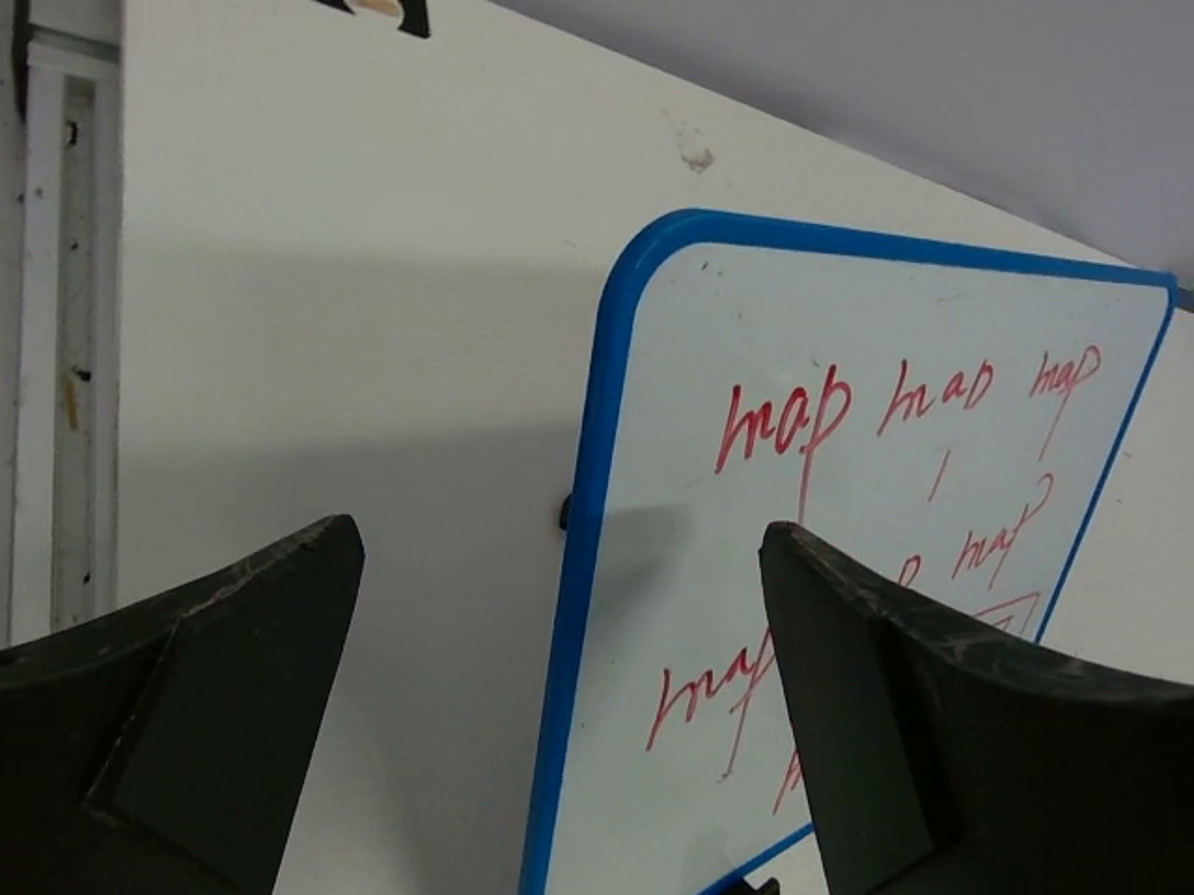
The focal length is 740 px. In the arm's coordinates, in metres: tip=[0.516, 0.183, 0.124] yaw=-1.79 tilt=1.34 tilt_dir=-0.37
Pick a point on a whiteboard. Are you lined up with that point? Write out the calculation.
Whiteboard: pixel (918, 399)
Going straight down, the gripper lands at: (556, 536)
Error right in the picture ~ 0.105 m
Error up in the picture ~ 0.052 m
Picture right, in the arm's axes = (cos(yaw), sin(yaw)) = (cos(-1.79), sin(-1.79)) = (-0.217, -0.976)
Picture up, in the arm's axes = (-sin(yaw), cos(yaw)) = (0.976, -0.217)
Move = error right * picture right + error up * picture up = 0.105 * (-0.217, -0.976) + 0.052 * (0.976, -0.217) = (0.028, -0.114) m
Goal = tip + move = (0.516, 0.183) + (0.028, -0.114) = (0.544, 0.069) m
Length of the move = sqrt(0.028**2 + (-0.114)**2) = 0.117 m
Lined up (within 0.02 m)? 0.117 >= 0.02, so no
